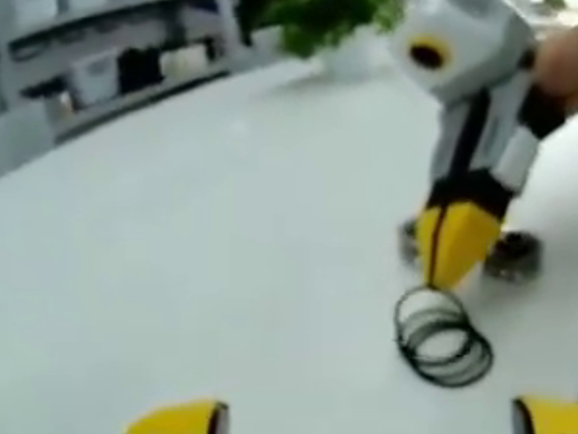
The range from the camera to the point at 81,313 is 30.2 centimeters.
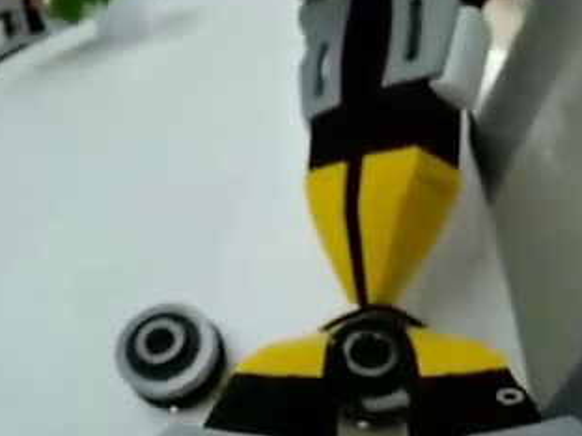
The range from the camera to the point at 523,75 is 21.6 centimeters.
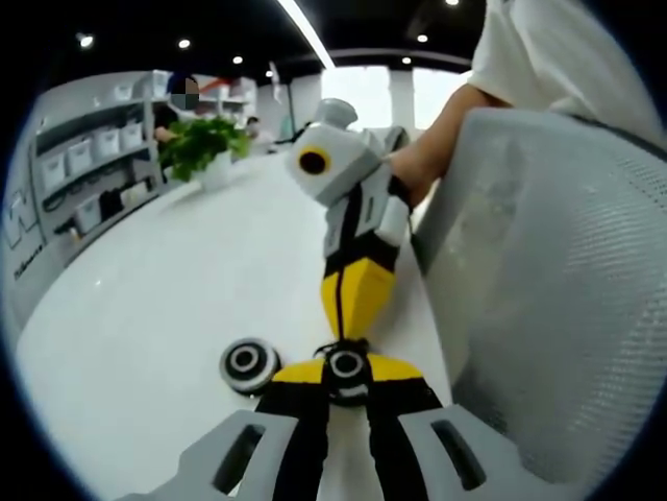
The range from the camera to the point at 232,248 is 29.3 centimeters.
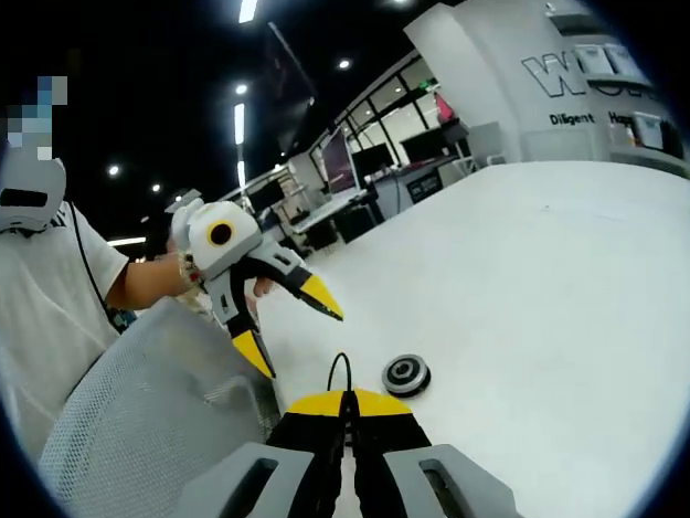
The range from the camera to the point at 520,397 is 11.8 centimeters.
